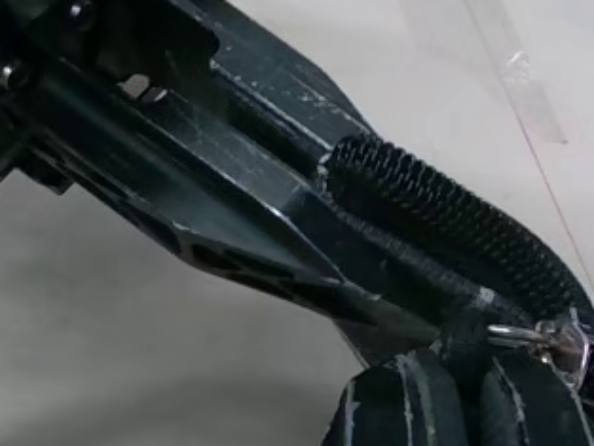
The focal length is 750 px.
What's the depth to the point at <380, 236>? About 103 millimeters
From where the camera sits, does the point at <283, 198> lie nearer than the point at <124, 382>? Yes
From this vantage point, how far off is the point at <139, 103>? About 116 millimeters
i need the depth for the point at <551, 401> About 74 millimeters
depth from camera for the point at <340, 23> About 310 millimeters
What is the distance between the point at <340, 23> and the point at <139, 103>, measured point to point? About 208 millimeters
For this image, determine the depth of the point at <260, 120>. About 113 millimeters
